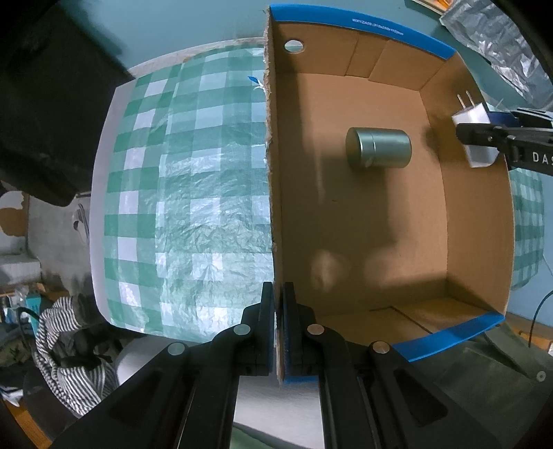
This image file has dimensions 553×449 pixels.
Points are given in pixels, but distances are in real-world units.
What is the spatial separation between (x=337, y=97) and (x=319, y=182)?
119mm

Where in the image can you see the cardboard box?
(273,193)

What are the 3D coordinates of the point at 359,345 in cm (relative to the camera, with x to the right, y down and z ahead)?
(3.4, 4.6, 7.2)

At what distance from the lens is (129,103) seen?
22.7 centimetres

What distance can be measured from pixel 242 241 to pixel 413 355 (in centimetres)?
18.7

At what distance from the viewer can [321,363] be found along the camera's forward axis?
0.064 m

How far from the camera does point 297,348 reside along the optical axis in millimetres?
71

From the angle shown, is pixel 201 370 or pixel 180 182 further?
pixel 180 182

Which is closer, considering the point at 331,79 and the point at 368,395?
the point at 368,395

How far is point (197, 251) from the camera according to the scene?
0.219m

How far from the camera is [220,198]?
0.220 meters

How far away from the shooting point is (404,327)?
0.157 meters

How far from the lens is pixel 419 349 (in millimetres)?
104

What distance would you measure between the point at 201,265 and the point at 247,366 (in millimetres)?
168

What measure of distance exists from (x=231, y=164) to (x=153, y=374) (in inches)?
8.24

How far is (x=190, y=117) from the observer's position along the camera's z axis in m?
0.223

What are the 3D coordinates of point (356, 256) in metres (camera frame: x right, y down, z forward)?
(0.088, 0.026, 0.213)

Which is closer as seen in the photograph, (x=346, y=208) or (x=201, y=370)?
(x=201, y=370)
